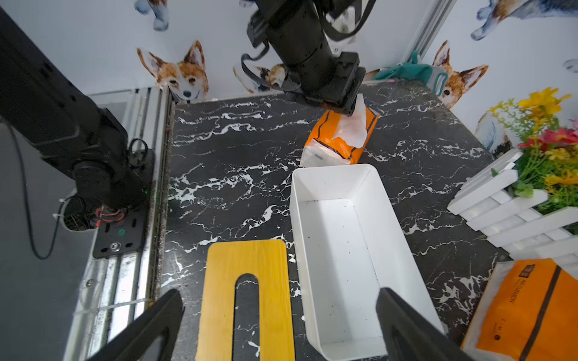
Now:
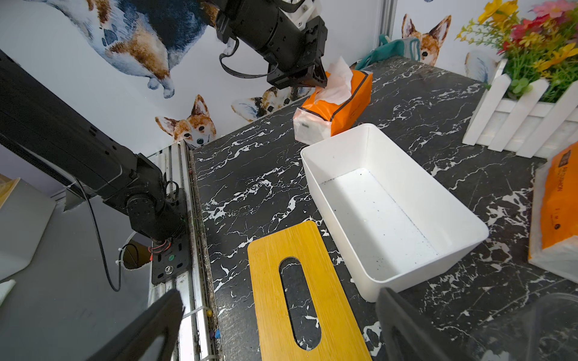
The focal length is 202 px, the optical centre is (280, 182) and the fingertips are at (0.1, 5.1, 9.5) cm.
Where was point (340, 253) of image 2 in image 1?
[300, 286]
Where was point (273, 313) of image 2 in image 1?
[217, 329]
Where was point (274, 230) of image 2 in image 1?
[241, 237]
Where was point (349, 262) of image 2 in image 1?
[306, 297]
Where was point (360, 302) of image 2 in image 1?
[304, 342]
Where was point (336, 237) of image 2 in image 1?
[301, 266]
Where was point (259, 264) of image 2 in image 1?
[216, 271]
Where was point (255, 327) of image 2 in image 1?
[195, 338]
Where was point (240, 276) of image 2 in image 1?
[193, 277]
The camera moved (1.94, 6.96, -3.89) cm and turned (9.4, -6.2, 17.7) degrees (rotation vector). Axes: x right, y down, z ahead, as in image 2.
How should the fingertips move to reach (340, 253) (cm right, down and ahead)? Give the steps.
Match in image 1: (300, 286)
Lens distortion: small
Without the rotation = (300, 286) rotated by (-9.4, 6.2, -17.7) degrees = (366, 319)
Disparity in y = 319 - 253 = 66 px
Pixels from centre = 319 - 182 = 137 px
Depth = (focal length * move down - pixels from centre * move ahead) / disparity = (202 * 6.96 - 137 * (-3.89)) / 66 = (1405.92 - (-532.93)) / 66 = 1938.85 / 66 = 29.4 cm
Right of the camera: about 8.8 cm
Down from the camera: about 9.6 cm
Offset = (right, down, depth) - fingertips = (8.8, 9.6, 29.4) - (0.1, 5.1, 9.5) = (8.7, 4.5, 19.9) cm
Would closing now pinch that exact spot? no
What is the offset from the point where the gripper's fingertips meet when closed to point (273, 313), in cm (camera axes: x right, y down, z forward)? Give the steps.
Match in image 1: (217, 329)
Lens distortion: small
Without the rotation = (217, 329) rotated by (-9.4, 6.2, -17.7) degrees = (291, 395)
Disparity in y = 395 - 313 = 82 px
Pixels from centre = 395 - 182 = 213 px
Depth = (focal length * move down - pixels from centre * move ahead) / disparity = (202 * 6.96 - 213 * (-3.89)) / 82 = (1405.92 - (-828.57)) / 82 = 2234.49 / 82 = 27.2 cm
Right of the camera: about -1.0 cm
Down from the camera: about 16.3 cm
Offset = (right, down, depth) - fingertips = (-1.0, 16.3, 27.2) - (0.1, 5.1, 9.5) = (-1.1, 11.2, 17.7) cm
Would closing now pinch that exact spot? no
